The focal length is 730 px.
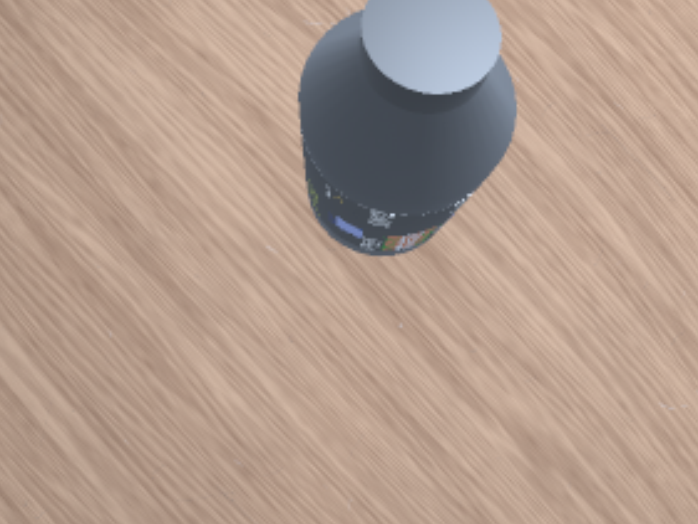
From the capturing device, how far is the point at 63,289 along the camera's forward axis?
283 millimetres

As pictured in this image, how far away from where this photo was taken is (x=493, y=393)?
0.930 feet

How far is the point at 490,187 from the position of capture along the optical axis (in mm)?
294

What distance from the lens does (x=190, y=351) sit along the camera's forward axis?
0.924 ft

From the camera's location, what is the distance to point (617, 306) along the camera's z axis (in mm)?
290

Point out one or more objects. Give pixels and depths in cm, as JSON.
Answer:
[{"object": "bottle", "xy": [408, 130], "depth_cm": 16.9}]

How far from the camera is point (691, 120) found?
0.30 meters

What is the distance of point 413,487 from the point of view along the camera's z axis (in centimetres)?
27.8

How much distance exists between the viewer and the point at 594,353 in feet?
0.94
